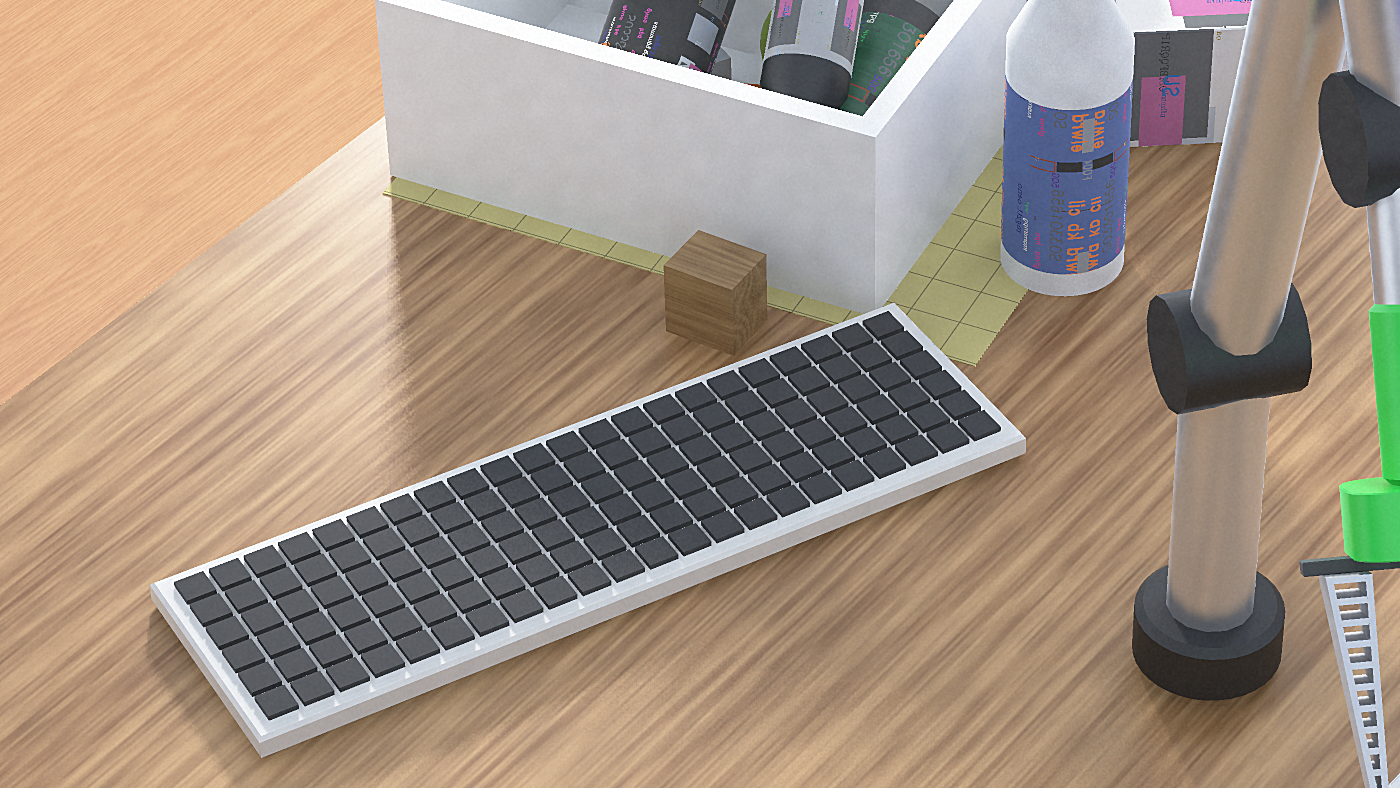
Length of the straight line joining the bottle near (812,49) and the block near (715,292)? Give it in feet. 0.5 ft
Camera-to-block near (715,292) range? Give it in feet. 7.4 ft
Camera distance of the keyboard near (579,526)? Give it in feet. 7.1 ft
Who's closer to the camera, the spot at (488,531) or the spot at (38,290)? the spot at (488,531)
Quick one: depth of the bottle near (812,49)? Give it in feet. 7.5 ft
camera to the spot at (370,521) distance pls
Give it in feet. 7.1 ft
